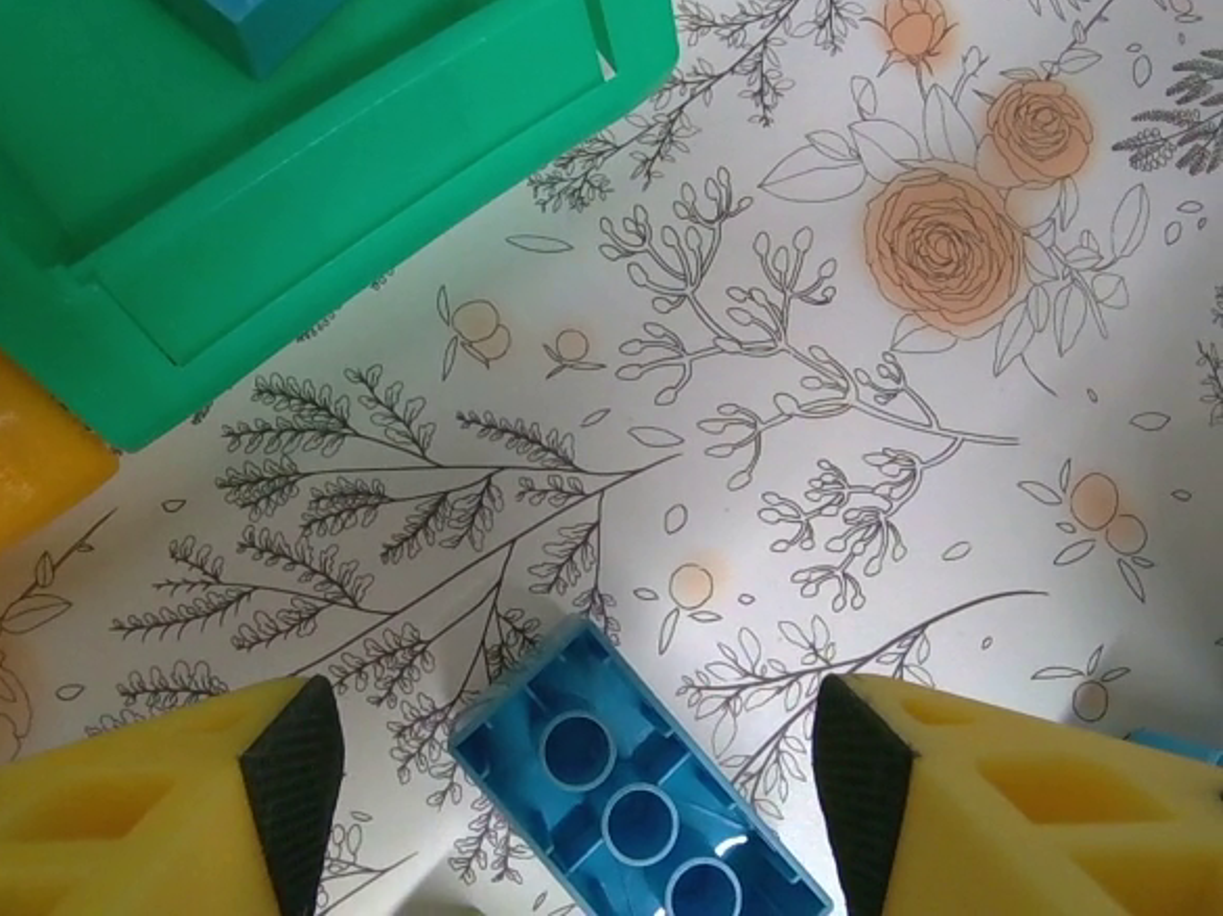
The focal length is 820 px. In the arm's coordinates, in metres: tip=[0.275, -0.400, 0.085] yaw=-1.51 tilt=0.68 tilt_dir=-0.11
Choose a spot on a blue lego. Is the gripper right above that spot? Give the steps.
Blue lego: at (638, 802)
Spot straight below the gripper: (536, 672)
Error right in the image: about 0.018 m
Error up in the image: about -0.022 m
Image right, in the arm's axes = (cos(yaw), sin(yaw)) = (cos(-1.51), sin(-1.51)) = (0.061, -0.998)
Image up, in the arm's axes = (-sin(yaw), cos(yaw)) = (0.998, 0.061)
Move = error right * image right + error up * image up = 0.018 * (0.061, -0.998) + (-0.022) * (0.998, 0.061) = (-0.021, -0.019) m
New position = tip + move = (0.275, -0.400) + (-0.021, -0.019) = (0.254, -0.419) m
Distance to move = sqrt((-0.021)^2 + (-0.019)^2) = 0.028 m
Lined up (within 0.02 m)? 0.028 >= 0.02, so no
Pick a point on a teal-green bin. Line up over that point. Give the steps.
Teal-green bin: at (325, 203)
Spot straight below the gripper: (536, 672)
Error right in the image: about -0.036 m
Error up in the image: about 0.074 m
Image right, in the arm's axes = (cos(yaw), sin(yaw)) = (cos(-1.51), sin(-1.51)) = (0.061, -0.998)
Image up, in the arm's axes = (-sin(yaw), cos(yaw)) = (0.998, 0.061)
Move = error right * image right + error up * image up = -0.036 * (0.061, -0.998) + 0.074 * (0.998, 0.061) = (0.072, 0.040) m
New position = tip + move = (0.275, -0.400) + (0.072, 0.040) = (0.347, -0.360) m
Distance to move = sqrt(0.072^2 + 0.040^2) = 0.082 m
Lined up already (within 0.02 m)? 0.082 >= 0.02, so no
